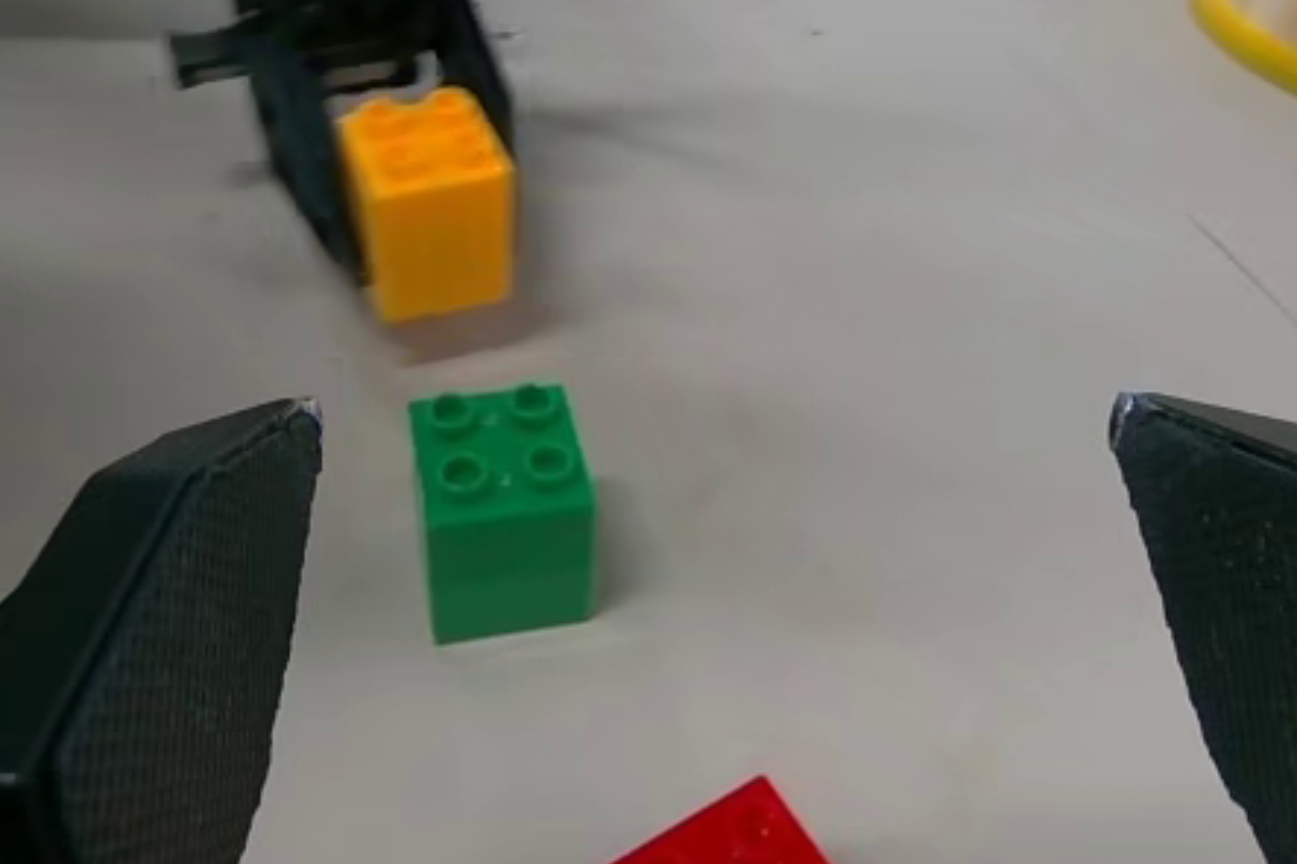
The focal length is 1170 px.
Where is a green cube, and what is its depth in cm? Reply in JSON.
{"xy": [510, 499], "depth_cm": 19.6}
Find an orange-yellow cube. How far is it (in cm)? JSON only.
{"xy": [425, 162], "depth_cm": 25.4}
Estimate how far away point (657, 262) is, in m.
0.301
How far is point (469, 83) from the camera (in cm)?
30.2
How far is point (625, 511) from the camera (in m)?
0.239
